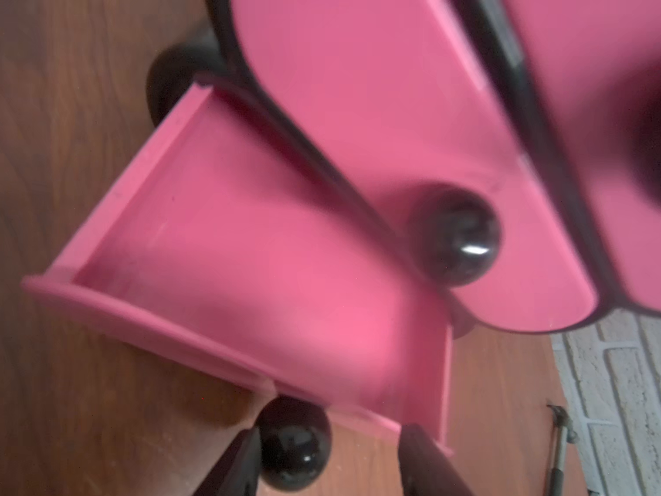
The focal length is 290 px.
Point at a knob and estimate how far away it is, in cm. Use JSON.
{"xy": [294, 445], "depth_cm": 8.9}
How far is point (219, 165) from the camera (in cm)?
11.4
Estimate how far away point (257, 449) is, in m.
0.087
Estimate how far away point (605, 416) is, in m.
0.493
